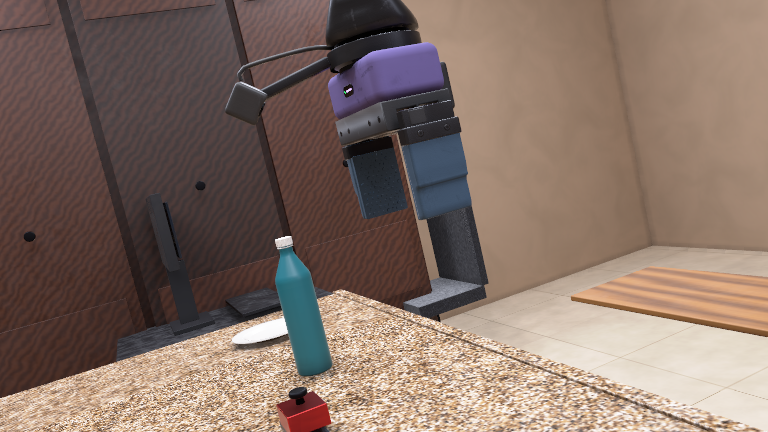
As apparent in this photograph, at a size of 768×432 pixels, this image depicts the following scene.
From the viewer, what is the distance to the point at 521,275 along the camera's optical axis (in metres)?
4.96

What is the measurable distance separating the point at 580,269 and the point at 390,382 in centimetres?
442.2

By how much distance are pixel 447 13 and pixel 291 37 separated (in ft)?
6.33

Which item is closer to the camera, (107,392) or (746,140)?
(107,392)

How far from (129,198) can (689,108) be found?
407.8cm

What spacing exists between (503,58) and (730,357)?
281.3 cm

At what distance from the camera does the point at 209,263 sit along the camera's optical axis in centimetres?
299.8

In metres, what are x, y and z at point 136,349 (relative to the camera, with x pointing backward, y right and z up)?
(-2.525, -0.999, -0.539)

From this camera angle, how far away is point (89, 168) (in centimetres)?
280.0

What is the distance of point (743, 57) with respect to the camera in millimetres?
4308

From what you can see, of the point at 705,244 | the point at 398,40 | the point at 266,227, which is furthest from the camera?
the point at 705,244

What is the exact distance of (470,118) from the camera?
4.79 m

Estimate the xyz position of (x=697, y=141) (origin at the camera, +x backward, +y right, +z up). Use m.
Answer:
(-4.809, 2.410, 0.573)

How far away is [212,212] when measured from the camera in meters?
3.00

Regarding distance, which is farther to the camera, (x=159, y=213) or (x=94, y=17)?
(x=94, y=17)

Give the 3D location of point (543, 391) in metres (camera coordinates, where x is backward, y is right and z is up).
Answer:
(-0.896, 0.228, -0.251)

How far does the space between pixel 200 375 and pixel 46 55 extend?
6.626ft

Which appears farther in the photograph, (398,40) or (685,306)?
(685,306)

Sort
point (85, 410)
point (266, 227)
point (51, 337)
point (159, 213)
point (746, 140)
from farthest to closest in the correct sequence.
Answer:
1. point (746, 140)
2. point (266, 227)
3. point (51, 337)
4. point (159, 213)
5. point (85, 410)

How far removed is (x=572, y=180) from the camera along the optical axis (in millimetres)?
5155

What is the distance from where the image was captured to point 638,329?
358.0 centimetres

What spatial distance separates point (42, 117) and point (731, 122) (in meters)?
4.38

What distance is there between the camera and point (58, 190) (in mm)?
2752
